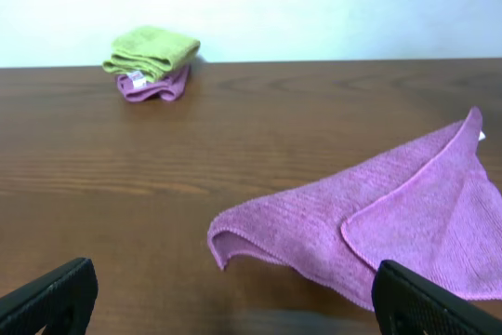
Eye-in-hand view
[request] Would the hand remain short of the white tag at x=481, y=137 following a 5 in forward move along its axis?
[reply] yes
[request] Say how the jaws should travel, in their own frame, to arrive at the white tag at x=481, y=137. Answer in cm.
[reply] Go 31.8 cm to the right, 6.1 cm down and 29.1 cm forward.
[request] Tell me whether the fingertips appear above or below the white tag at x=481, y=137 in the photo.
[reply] In the photo, the fingertips are below the white tag at x=481, y=137.
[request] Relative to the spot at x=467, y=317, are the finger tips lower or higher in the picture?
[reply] The finger tips are higher in the picture.
